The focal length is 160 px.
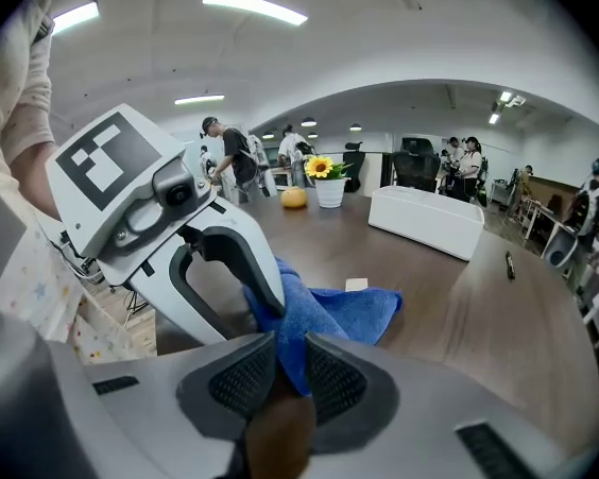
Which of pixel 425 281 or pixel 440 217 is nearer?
pixel 425 281

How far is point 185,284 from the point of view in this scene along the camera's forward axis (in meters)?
0.095

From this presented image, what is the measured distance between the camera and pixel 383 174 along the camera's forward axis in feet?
7.743

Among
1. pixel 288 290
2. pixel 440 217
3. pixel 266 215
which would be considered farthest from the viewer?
pixel 266 215

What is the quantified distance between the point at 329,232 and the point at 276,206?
1.025ft

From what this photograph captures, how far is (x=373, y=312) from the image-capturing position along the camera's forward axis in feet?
0.500

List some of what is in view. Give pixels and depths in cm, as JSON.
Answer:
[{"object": "long white box", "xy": [425, 220], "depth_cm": 29.3}, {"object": "sunflower pot", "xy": [326, 186], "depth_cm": 51.8}, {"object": "towel", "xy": [341, 307], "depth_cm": 16.7}]

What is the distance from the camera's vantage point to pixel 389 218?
36.0cm

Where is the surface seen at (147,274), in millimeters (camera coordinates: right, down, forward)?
(-105, 22, 83)

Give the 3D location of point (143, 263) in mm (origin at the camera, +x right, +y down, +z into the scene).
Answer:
(-109, 15, 84)

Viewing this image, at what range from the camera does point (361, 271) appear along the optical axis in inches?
9.87

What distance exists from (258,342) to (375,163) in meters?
2.911

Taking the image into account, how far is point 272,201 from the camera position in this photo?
722 mm

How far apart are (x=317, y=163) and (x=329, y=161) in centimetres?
4.4

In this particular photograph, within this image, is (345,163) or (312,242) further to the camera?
(345,163)

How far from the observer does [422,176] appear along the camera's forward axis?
144.2 cm

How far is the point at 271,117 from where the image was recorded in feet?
12.026
